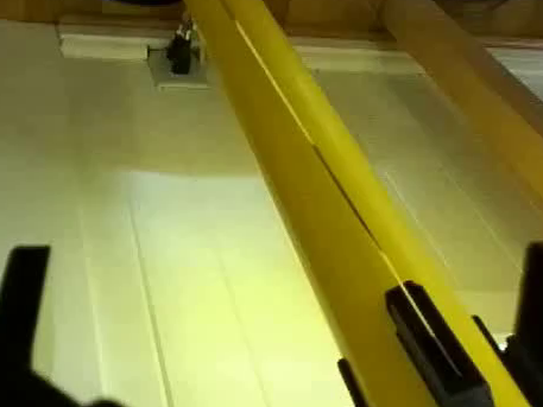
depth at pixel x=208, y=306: 80.0 cm
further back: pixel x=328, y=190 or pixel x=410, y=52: pixel x=410, y=52
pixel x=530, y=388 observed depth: 38.5 cm
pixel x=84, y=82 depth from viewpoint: 109.0 cm
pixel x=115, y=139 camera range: 99.8 cm
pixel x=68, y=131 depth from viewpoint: 98.7 cm
